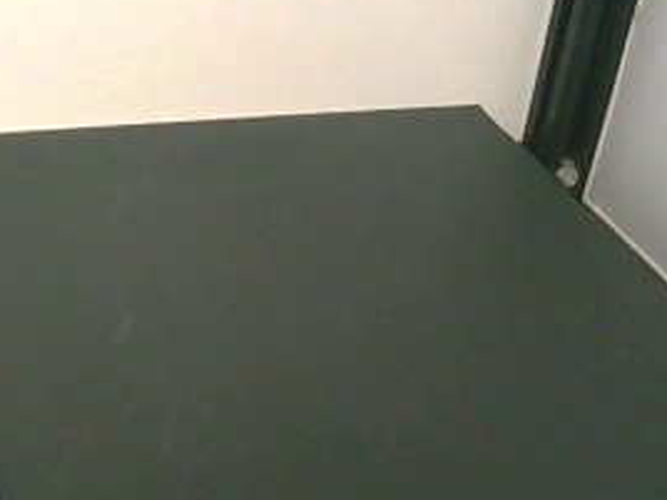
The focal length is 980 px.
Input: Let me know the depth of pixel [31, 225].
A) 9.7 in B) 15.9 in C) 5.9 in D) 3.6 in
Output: B)
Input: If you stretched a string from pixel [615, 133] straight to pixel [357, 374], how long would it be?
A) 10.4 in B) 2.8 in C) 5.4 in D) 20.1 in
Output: A)
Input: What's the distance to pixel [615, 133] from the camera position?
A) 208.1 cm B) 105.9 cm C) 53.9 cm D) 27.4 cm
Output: C)
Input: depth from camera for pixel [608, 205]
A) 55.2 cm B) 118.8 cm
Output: A)
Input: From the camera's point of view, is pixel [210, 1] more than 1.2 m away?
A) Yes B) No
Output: B)
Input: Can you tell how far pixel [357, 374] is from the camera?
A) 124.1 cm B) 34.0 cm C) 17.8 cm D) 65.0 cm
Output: B)
